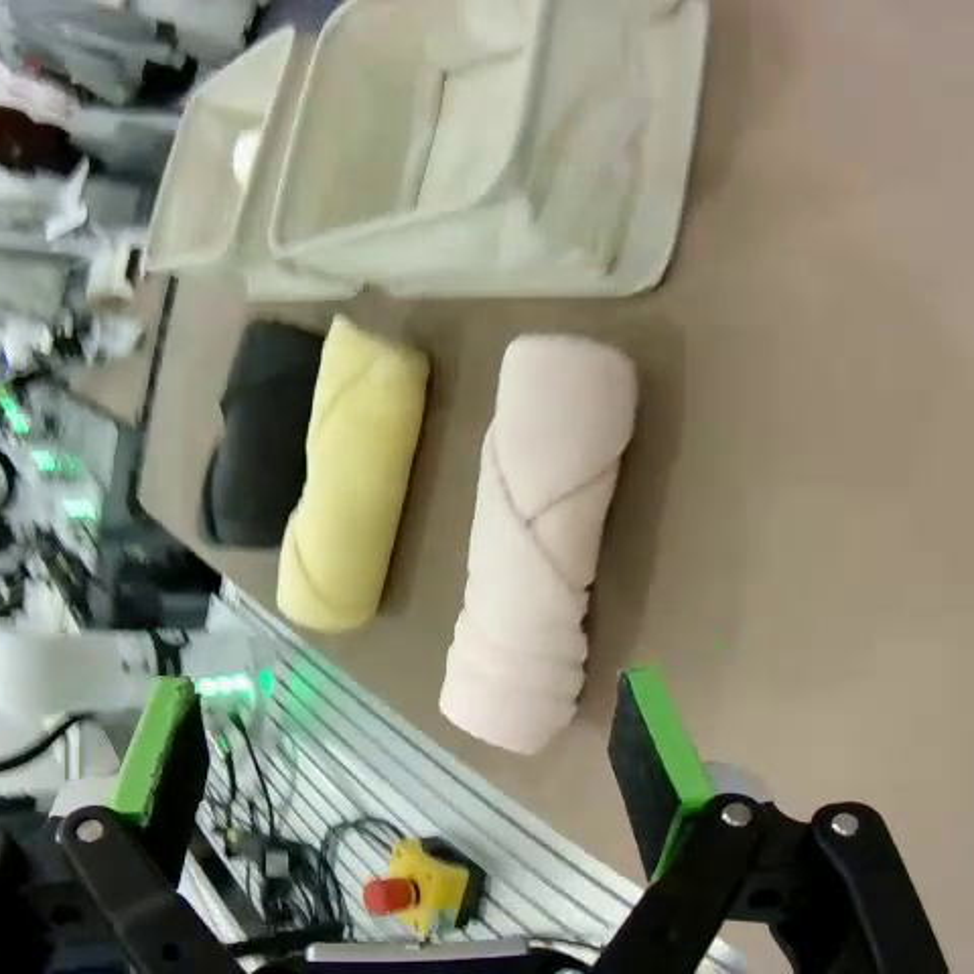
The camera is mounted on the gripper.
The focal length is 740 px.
- Check whether the width of the pink towel is under 110 millimeters.
[A] No [B] Yes
- B
- What is the true length of the pink towel, not its size in pixels?
[A] 215 millimeters [B] 139 millimeters [C] 334 millimeters
- A
- How far off is the pink towel from whoever took this picture?
[A] 193 millimeters [B] 362 millimeters [C] 1267 millimeters [D] 677 millimeters
- B
